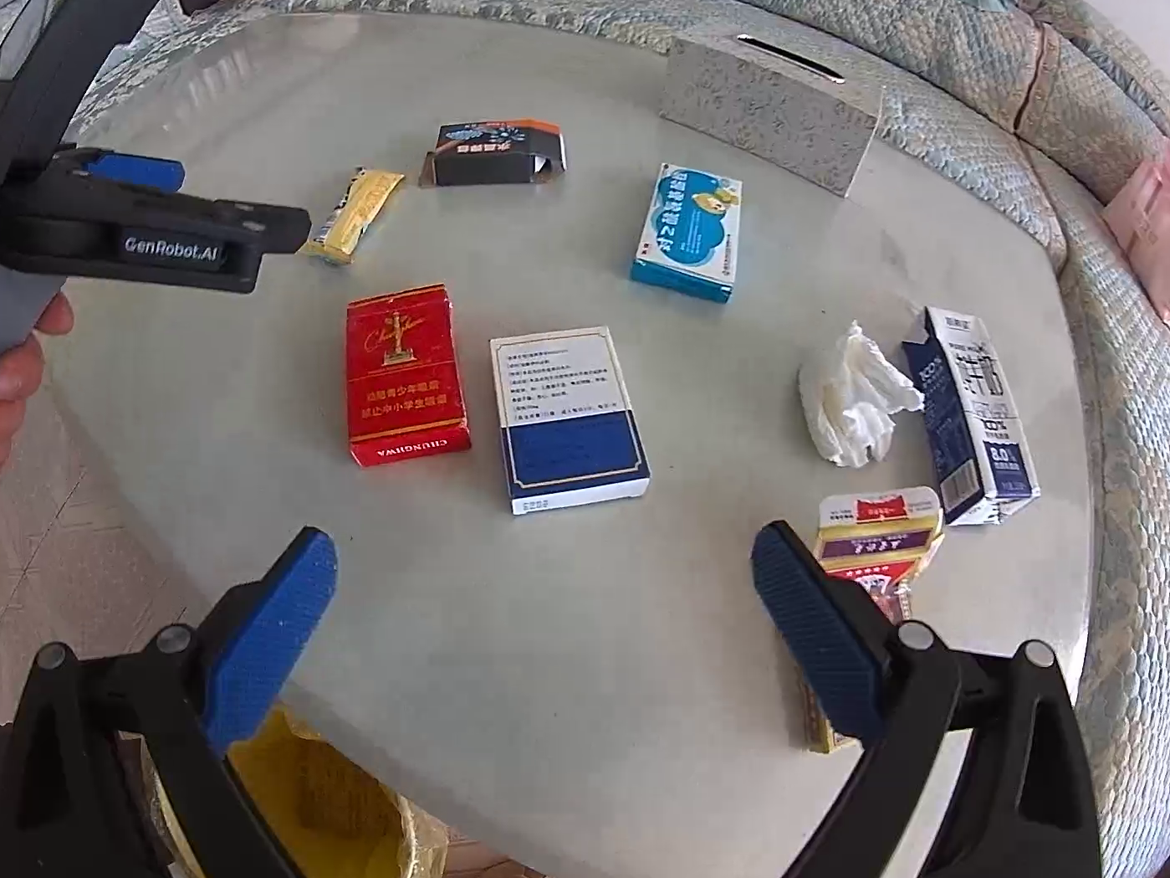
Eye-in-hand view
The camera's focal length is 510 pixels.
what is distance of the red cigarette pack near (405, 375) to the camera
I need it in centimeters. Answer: 23.7
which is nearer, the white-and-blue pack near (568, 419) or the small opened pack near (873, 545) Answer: small opened pack
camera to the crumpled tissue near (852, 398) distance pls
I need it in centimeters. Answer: 22.0
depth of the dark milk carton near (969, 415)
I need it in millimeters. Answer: 209
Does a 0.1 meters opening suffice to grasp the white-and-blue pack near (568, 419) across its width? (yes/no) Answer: yes
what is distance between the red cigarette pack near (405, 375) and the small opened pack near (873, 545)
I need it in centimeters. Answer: 22.3
